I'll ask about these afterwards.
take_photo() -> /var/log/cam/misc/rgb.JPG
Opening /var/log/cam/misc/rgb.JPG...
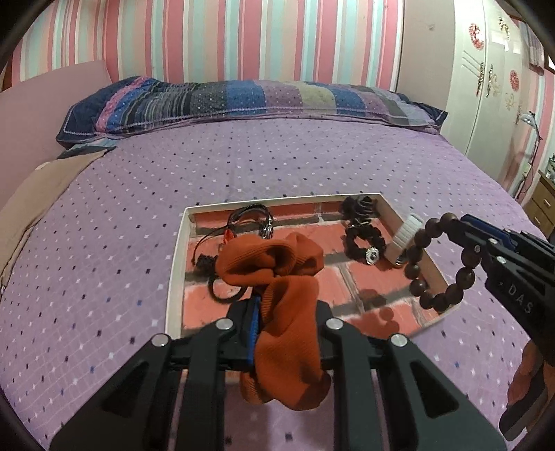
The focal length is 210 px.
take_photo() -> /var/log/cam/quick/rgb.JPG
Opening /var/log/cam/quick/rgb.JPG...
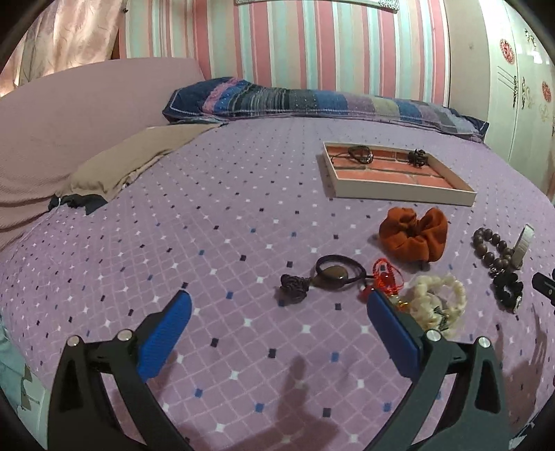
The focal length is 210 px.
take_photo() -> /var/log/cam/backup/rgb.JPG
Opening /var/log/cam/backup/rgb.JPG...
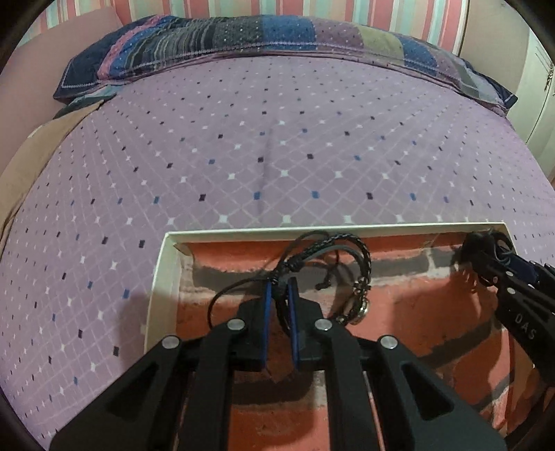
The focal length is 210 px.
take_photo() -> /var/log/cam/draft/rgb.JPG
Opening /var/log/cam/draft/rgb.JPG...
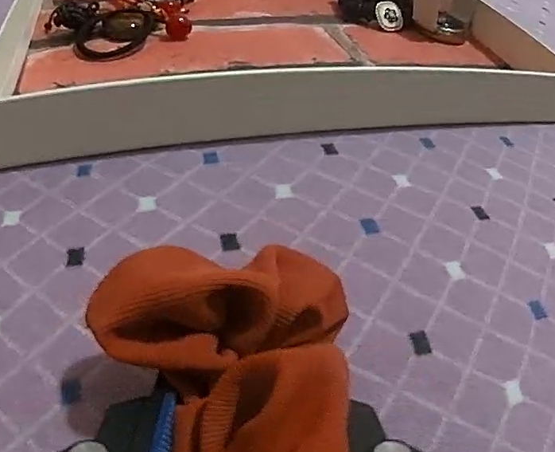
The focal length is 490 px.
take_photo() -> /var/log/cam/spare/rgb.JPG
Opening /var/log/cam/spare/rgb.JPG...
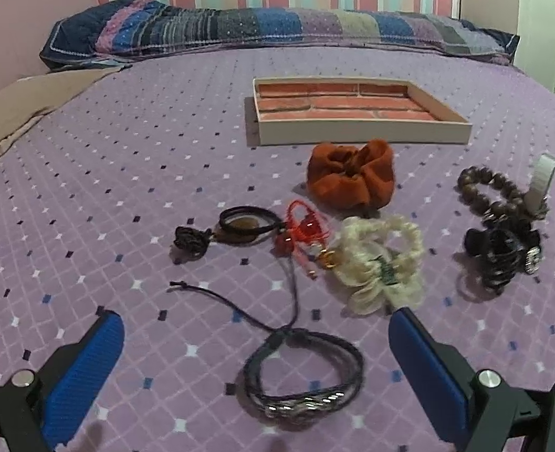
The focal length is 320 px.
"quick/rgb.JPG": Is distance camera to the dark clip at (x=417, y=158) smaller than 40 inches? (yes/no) yes
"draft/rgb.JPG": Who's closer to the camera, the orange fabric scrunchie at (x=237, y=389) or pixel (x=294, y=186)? orange fabric scrunchie at (x=237, y=389)
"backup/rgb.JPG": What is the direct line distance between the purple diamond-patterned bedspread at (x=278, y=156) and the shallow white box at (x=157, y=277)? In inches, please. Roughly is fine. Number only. 7
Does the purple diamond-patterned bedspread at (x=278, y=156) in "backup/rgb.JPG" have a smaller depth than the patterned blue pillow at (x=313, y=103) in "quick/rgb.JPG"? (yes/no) yes
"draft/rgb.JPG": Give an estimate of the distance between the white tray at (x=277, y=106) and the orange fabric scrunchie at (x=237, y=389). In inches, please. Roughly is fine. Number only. 6
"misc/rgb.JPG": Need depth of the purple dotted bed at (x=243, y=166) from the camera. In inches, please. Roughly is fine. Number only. 19
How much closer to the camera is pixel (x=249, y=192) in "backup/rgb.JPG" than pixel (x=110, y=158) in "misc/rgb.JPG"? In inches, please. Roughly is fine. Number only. 14
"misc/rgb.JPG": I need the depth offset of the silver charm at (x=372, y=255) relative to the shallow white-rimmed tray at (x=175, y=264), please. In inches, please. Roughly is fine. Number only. 2
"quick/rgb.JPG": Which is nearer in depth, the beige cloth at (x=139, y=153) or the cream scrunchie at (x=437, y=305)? cream scrunchie
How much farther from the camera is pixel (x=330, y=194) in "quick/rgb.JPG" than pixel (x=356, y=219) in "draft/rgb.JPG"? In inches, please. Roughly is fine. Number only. 7
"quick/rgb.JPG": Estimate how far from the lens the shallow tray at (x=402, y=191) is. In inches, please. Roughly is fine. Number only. 13
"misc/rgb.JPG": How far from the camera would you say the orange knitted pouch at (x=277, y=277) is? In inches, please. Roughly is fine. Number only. 4
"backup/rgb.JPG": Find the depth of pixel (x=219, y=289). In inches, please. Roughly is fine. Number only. 6
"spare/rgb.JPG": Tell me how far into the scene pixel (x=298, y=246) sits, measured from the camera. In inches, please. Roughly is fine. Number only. 10
